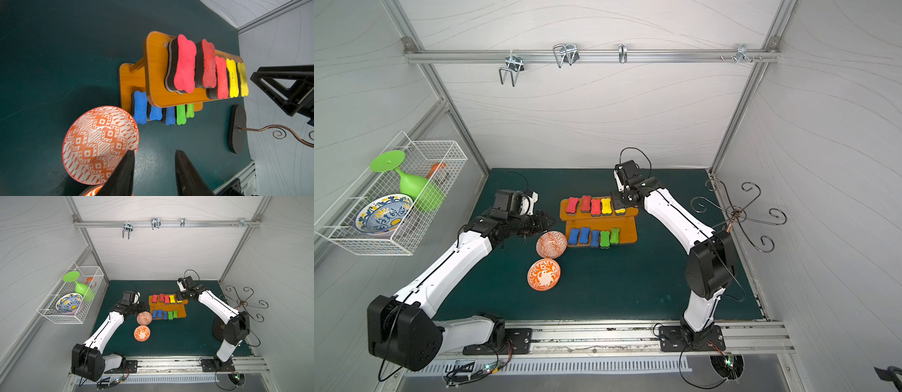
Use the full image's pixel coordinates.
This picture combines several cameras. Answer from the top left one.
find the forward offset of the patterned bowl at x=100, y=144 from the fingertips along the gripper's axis 8.9 centimeters
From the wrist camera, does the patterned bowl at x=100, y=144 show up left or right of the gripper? Left
